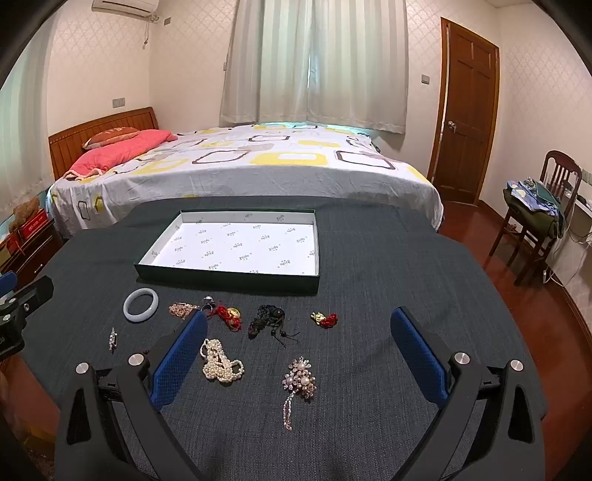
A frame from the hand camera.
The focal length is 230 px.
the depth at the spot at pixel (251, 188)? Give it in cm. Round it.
Approximately 68 centimeters

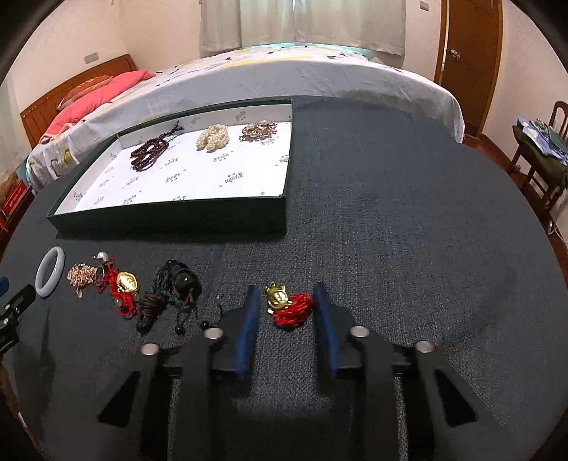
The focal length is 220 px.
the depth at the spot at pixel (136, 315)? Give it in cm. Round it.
Approximately 12 centimeters

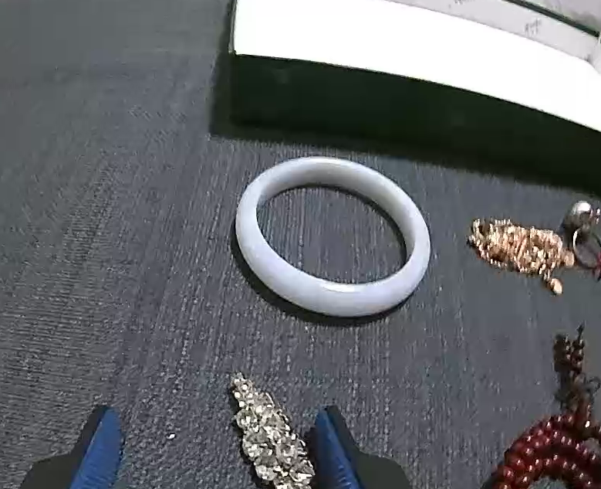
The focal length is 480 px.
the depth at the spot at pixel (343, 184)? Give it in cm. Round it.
Approximately 19 centimeters

